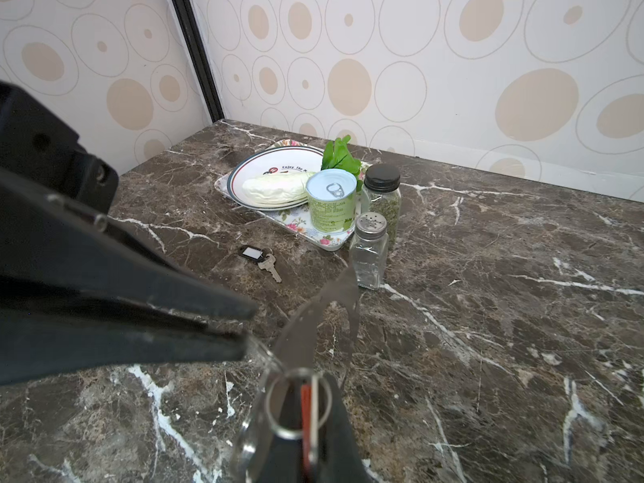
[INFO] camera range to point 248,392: 27 cm
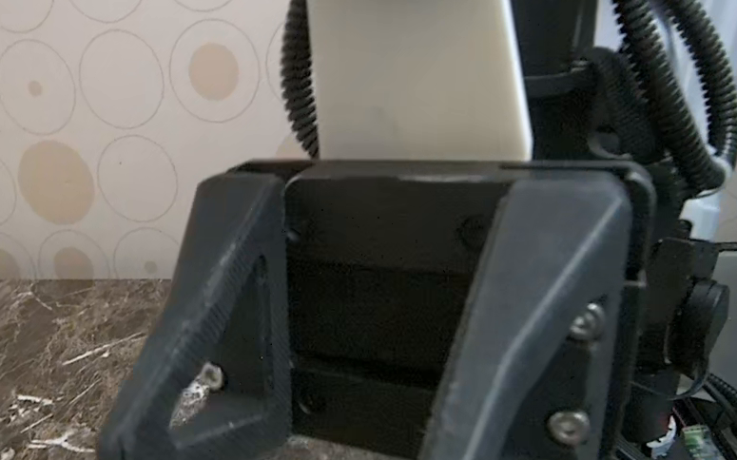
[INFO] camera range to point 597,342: 14 cm
